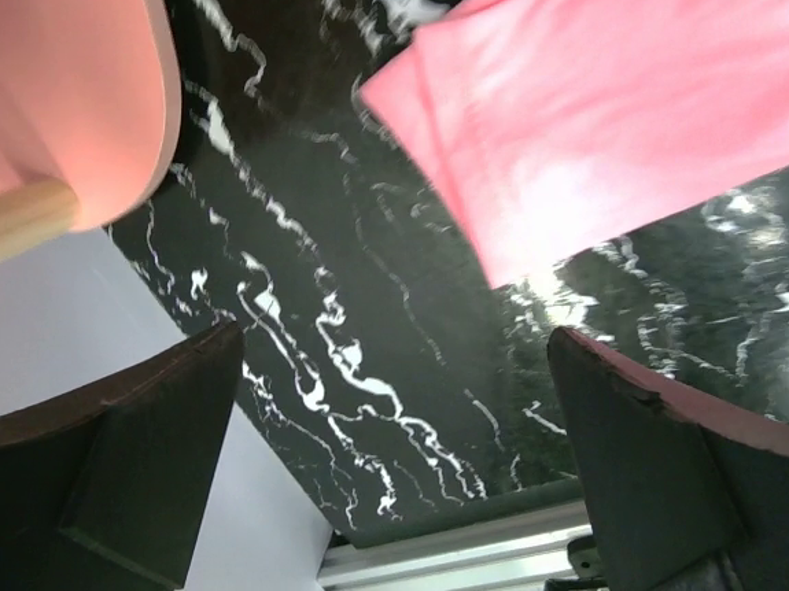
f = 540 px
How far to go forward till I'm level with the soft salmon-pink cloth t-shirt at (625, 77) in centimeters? 13.5
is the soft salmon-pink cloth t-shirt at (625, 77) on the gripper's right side yes
